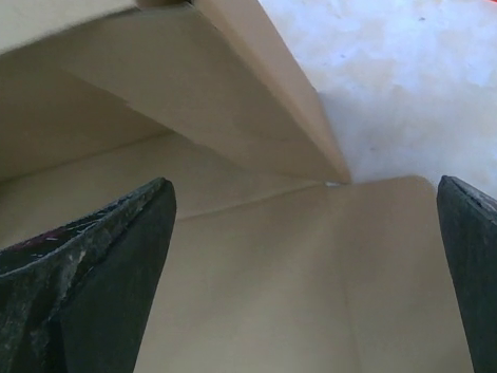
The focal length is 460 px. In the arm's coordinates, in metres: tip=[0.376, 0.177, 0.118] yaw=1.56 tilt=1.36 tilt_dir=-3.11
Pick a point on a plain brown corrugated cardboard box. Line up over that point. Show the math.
Plain brown corrugated cardboard box: at (55, 132)
Where the gripper would land: (352, 254)
Error right in the picture ~ -0.145 m
Error up in the picture ~ 0.056 m
Picture right, in the arm's axes = (cos(yaw), sin(yaw)) = (cos(1.56), sin(1.56)) = (0.011, 1.000)
Picture up, in the arm's axes = (-sin(yaw), cos(yaw)) = (-1.000, 0.011)
Move = error right * picture right + error up * picture up = -0.145 * (0.011, 1.000) + 0.056 * (-1.000, 0.011) = (-0.058, -0.144) m
Target = tip + move = (0.376, 0.177) + (-0.058, -0.144) = (0.318, 0.033) m
Length of the move = sqrt((-0.058)**2 + (-0.144)**2) = 0.155 m
Already lined up (within 0.02 m)? 0.155 >= 0.02, so no
